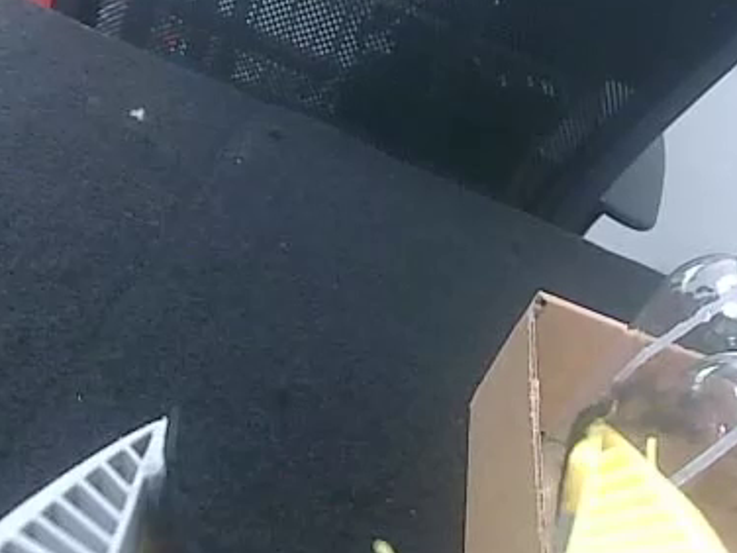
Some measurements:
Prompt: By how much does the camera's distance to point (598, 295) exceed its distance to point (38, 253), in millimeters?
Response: 119

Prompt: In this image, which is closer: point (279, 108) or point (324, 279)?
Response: point (324, 279)

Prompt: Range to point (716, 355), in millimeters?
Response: 211

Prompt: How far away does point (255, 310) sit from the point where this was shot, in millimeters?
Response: 300

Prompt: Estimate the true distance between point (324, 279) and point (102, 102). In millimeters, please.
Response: 120

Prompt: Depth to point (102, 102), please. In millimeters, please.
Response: 355

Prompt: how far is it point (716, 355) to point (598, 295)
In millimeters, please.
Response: 187

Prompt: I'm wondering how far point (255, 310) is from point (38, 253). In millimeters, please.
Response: 74

